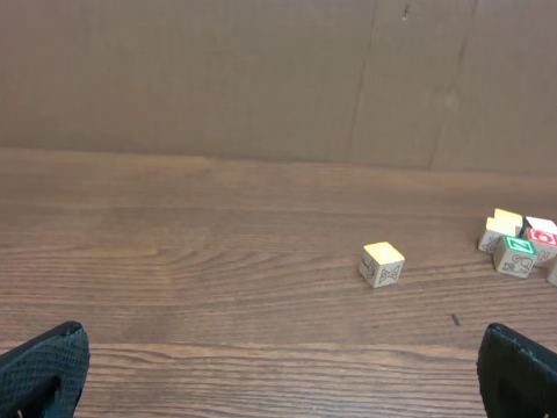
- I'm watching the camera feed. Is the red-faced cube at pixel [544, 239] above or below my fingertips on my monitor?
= above
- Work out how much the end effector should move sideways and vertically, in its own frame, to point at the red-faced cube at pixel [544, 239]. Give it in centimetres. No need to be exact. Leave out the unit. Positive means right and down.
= 29, 14
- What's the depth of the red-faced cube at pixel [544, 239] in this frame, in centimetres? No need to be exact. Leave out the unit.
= 41
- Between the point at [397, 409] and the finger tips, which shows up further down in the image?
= the point at [397, 409]
